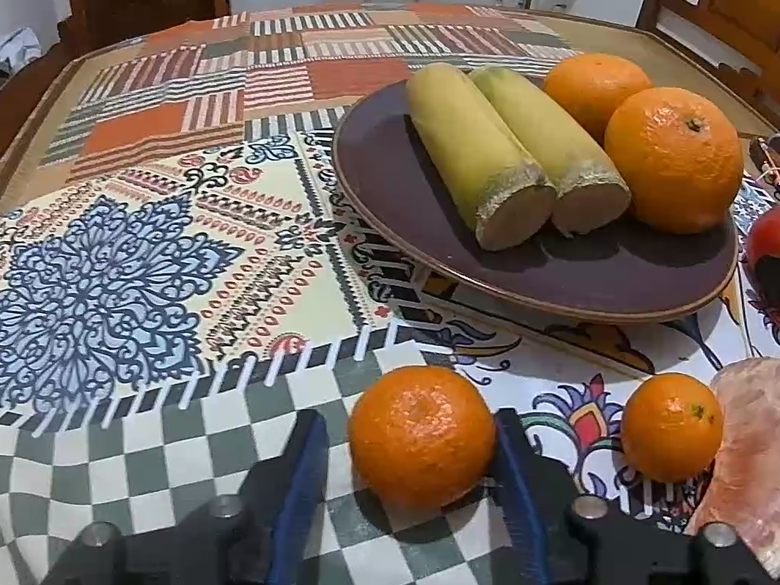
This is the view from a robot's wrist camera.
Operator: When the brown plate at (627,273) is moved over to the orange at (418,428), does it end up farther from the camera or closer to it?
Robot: Closer
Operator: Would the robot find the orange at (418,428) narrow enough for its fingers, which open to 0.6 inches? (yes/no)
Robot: No
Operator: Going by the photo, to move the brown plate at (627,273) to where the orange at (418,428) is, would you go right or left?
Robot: Left
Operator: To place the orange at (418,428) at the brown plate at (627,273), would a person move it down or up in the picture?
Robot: Up
